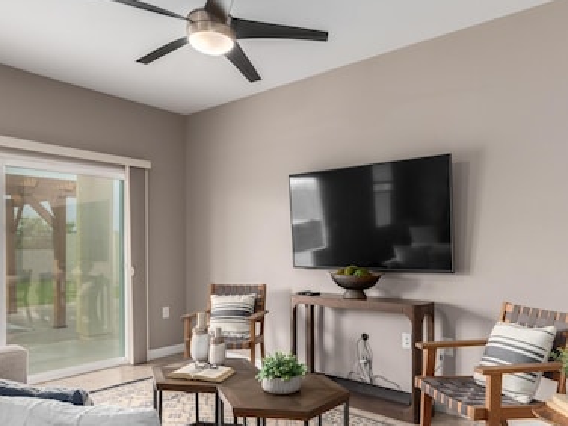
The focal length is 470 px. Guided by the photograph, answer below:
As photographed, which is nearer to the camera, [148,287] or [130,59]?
[130,59]

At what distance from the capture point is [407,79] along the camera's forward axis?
3591 millimetres

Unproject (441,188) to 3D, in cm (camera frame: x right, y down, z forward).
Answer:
(109, -17, 323)

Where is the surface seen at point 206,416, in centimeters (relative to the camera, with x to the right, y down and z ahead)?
(-53, 140, 315)

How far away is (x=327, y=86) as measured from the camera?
13.4ft

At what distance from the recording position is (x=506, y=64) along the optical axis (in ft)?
10.2

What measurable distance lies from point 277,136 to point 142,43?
4.71 feet

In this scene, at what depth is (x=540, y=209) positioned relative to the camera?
291 centimetres

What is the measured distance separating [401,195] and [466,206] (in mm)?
458

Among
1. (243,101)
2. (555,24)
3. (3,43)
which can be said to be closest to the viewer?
(555,24)

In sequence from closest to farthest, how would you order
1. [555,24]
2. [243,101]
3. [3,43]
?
[555,24] < [3,43] < [243,101]

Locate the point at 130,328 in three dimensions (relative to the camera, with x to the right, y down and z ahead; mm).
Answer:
(-1530, 1161, 4647)

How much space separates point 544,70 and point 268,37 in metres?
1.72

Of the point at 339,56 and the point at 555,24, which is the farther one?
the point at 339,56

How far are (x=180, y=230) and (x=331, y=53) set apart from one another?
2579 millimetres

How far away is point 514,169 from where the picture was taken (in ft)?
9.93

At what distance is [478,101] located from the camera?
3.22m

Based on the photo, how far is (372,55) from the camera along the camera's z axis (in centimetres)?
376

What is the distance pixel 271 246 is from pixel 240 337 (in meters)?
0.94

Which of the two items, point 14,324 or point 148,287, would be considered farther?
point 148,287

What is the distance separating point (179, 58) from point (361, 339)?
2.65 m

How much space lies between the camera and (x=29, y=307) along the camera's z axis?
4047 millimetres

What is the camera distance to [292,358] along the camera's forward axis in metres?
2.22
